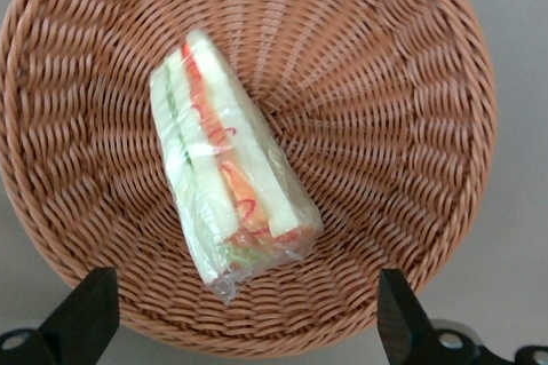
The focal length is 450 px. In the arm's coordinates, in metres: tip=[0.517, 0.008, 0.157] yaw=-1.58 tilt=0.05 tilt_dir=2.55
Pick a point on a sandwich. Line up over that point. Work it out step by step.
Sandwich: pixel (228, 174)
Going straight down, the gripper lands at: (257, 242)
Offset right in the image ≈ -0.014 m
Offset up in the image ≈ 0.024 m
Image right, in the arm's axes = (cos(yaw), sin(yaw)) = (cos(-1.58), sin(-1.58)) = (-0.009, -1.000)
Image up, in the arm's axes = (-sin(yaw), cos(yaw)) = (1.000, -0.009)
Move = offset right × image right + offset up × image up = -0.014 × (-0.009, -1.000) + 0.024 × (1.000, -0.009) = (0.024, 0.014) m
Goal = tip + move = (0.517, 0.008) + (0.024, 0.014) = (0.541, 0.022) m
Distance to move = √(0.024² + 0.014²) = 0.028 m
Lined up to begin with (within 0.02 m)? 0.028 ≥ 0.02, so no
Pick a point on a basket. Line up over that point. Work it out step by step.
Basket: pixel (408, 24)
Going straight down, the gripper lands at: (257, 242)
Offset right in the image ≈ 0.086 m
Offset up in the image ≈ 0.093 m
Image right, in the arm's axes = (cos(yaw), sin(yaw)) = (cos(-1.58), sin(-1.58)) = (-0.009, -1.000)
Image up, in the arm's axes = (-sin(yaw), cos(yaw)) = (1.000, -0.009)
Move = offset right × image right + offset up × image up = 0.086 × (-0.009, -1.000) + 0.093 × (1.000, -0.009) = (0.092, -0.087) m
Goal = tip + move = (0.517, 0.008) + (0.092, -0.087) = (0.609, -0.079) m
Distance to move = √(0.092² + (-0.087)²) = 0.127 m
Lined up to begin with (within 0.02 m)? 0.127 ≥ 0.02, so no
